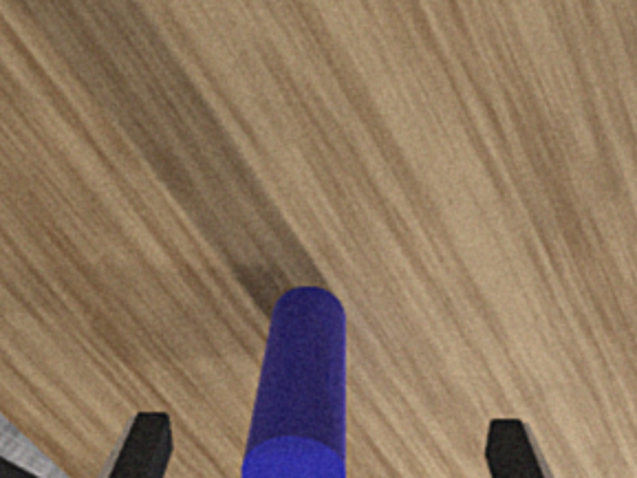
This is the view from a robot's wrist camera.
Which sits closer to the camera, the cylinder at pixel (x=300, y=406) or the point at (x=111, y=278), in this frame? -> The cylinder at pixel (x=300, y=406).
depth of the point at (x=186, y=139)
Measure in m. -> Approximately 0.220 metres.
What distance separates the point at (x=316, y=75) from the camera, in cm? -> Approximately 20.9 centimetres.
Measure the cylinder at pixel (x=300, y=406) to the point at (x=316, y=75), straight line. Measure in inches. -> Approximately 4.3 inches.
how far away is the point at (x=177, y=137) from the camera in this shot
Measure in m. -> Approximately 0.220 metres.
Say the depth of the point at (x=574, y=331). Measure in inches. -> Approximately 9.7 inches.
